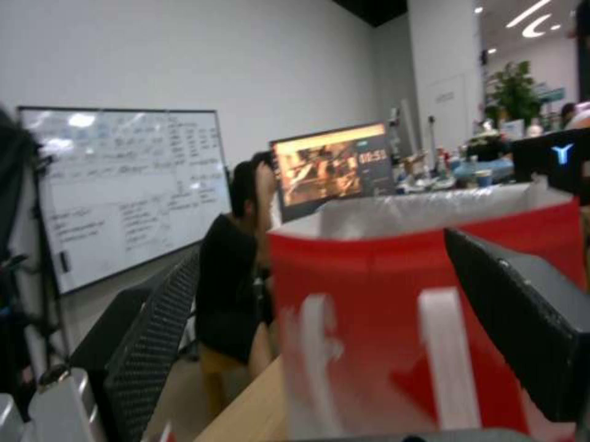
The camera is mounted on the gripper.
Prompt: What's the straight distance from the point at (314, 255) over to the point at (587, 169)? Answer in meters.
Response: about 1.54 meters

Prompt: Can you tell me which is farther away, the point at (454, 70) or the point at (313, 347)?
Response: the point at (454, 70)

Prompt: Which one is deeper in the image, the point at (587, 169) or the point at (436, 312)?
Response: the point at (587, 169)

